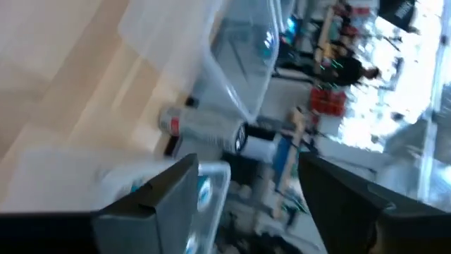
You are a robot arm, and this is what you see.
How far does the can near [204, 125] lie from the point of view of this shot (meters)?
Roughly 0.355 m
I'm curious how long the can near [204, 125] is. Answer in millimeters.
Roughly 163 mm
